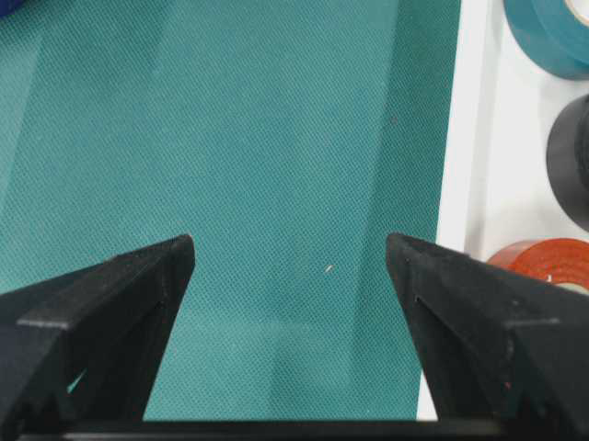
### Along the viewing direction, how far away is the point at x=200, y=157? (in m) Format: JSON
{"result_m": 0.237}

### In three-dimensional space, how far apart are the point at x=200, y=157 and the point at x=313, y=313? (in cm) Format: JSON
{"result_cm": 7.7}

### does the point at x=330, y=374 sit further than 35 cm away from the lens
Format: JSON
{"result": false}

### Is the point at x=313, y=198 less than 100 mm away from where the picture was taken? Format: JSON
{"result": false}

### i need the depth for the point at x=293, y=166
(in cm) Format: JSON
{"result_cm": 24.6}

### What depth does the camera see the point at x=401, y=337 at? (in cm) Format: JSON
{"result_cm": 25.0}

